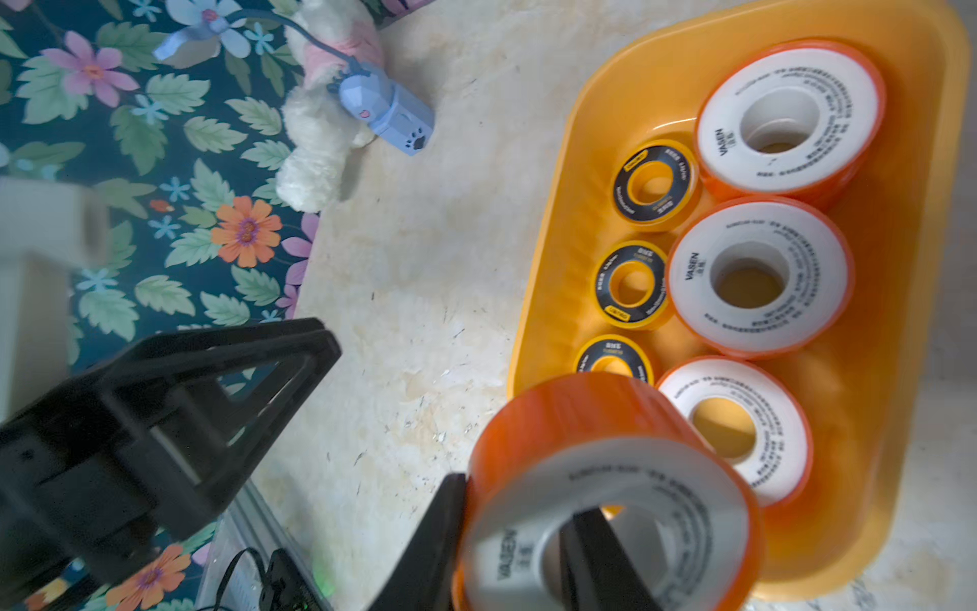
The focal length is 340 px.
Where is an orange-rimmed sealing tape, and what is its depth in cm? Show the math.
Pixel: (788, 121)
Opposite edges: (784, 195), (796, 40)
Size in pixels = √((796 - 784)² + (195 - 40)²) = 155 px
Actual size ≈ 7.2 cm
Depth = focal length × actual size / size in pixels = 340 × 7.2 / 155 = 15.8 cm
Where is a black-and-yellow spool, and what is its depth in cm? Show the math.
Pixel: (629, 276)
Opposite edges: (625, 242), (635, 328)
Size in pixels = √((635 - 625)² + (328 - 242)²) = 87 px
Actual size ≈ 5.3 cm
Depth = focal length × actual size / size in pixels = 340 × 5.3 / 87 = 20.7 cm
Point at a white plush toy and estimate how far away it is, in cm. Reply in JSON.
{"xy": [323, 130], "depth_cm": 35.2}
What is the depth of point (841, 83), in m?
0.149
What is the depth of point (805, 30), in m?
0.161
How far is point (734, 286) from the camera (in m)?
0.183
